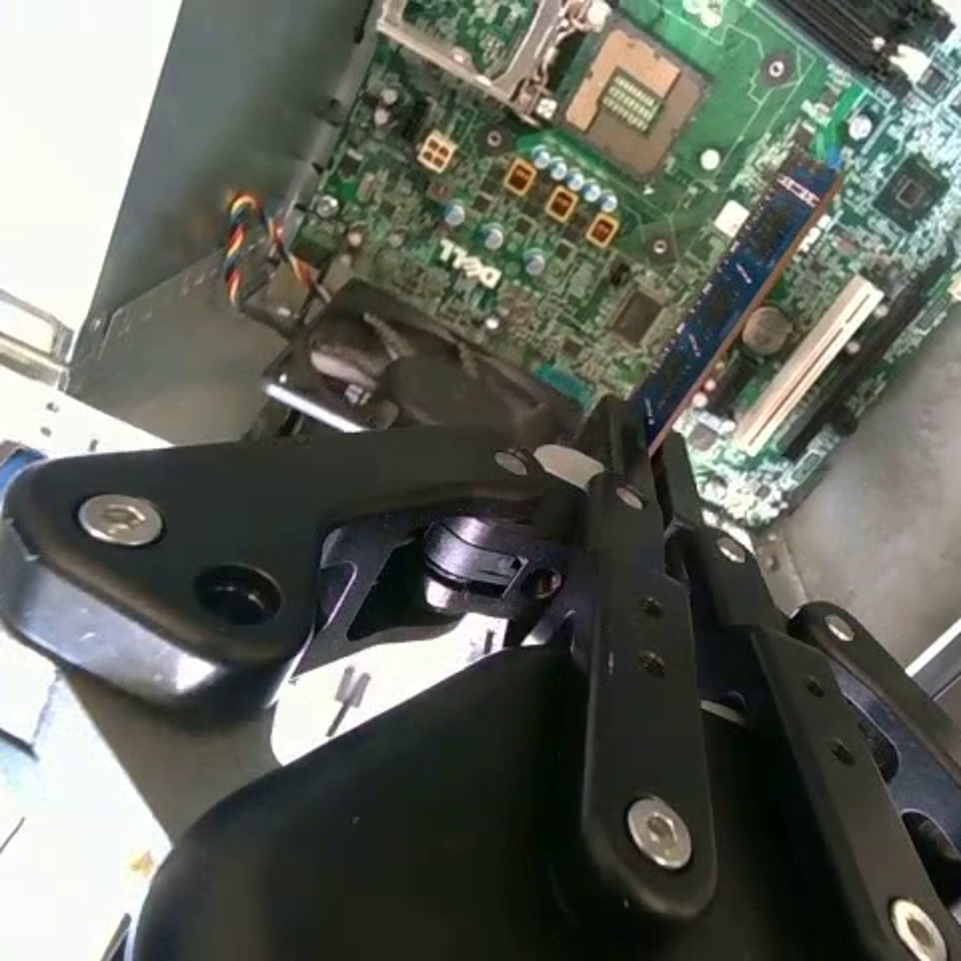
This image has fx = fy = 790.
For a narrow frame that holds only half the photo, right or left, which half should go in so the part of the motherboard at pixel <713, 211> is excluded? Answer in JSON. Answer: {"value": "left"}
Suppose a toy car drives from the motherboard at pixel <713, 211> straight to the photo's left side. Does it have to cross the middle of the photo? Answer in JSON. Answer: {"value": "yes"}
